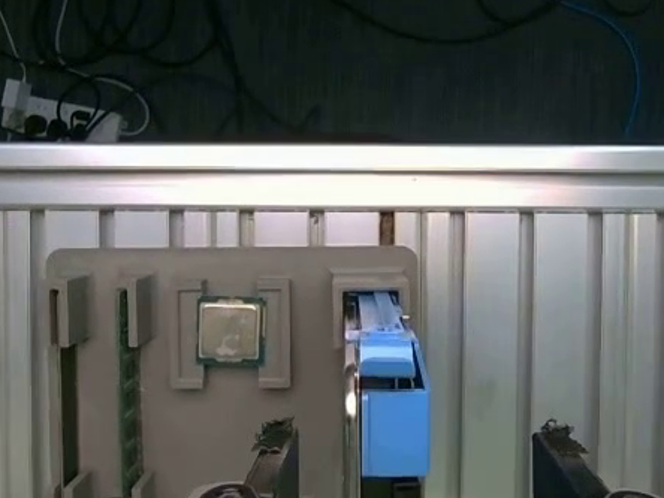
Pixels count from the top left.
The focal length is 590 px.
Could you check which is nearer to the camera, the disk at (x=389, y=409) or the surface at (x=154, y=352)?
The disk at (x=389, y=409).
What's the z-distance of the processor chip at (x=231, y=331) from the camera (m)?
0.321 m.
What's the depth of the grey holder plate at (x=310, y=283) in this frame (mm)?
331 mm.
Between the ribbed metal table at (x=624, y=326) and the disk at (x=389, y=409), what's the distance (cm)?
21.6 cm.
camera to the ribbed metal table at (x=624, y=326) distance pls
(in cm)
33.5 cm.
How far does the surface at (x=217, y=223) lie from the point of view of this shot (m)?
0.336 m.
